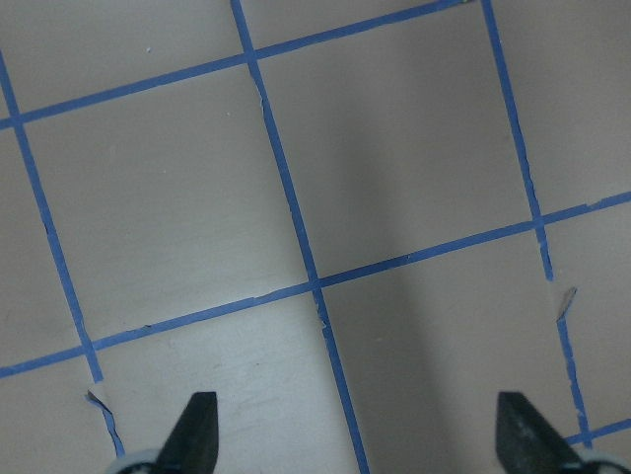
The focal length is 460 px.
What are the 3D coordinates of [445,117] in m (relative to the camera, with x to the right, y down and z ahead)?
(0.128, -0.122, 0.466)

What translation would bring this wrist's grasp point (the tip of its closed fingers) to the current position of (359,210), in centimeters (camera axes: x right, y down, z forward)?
(2.9, -8.5, 30.8)

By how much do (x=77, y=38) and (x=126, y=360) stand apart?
1.067ft

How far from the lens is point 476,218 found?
474mm

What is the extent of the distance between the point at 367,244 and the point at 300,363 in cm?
14.3

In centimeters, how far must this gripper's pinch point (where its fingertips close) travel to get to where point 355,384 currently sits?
33.5

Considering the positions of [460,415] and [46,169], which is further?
[460,415]

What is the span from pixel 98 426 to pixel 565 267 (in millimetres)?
516

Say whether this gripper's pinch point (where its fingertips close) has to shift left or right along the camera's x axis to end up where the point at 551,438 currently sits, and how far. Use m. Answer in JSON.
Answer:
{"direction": "right", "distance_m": 0.047}

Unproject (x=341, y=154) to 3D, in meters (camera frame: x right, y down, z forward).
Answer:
(0.022, -0.083, 0.463)

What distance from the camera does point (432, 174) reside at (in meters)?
0.469

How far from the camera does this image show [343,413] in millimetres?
482

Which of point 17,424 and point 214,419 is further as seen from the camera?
point 17,424

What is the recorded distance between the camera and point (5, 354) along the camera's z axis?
462 mm

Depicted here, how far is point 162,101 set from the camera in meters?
0.453

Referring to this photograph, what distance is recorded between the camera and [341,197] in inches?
18.36

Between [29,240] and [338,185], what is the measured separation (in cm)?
31.6

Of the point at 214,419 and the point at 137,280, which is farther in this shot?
the point at 137,280

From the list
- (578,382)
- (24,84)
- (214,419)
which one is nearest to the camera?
(214,419)

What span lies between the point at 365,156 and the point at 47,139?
316mm

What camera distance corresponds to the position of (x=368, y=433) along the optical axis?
484mm

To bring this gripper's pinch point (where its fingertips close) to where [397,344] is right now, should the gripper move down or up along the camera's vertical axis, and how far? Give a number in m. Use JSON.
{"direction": "down", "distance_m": 0.055}

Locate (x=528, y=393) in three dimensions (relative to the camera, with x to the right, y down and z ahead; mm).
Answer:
(225, 169, 489)

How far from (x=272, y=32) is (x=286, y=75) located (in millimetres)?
44

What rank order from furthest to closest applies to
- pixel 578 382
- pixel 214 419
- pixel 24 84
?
pixel 578 382, pixel 24 84, pixel 214 419

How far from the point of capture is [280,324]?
1.550 ft

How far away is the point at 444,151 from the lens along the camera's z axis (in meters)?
0.468
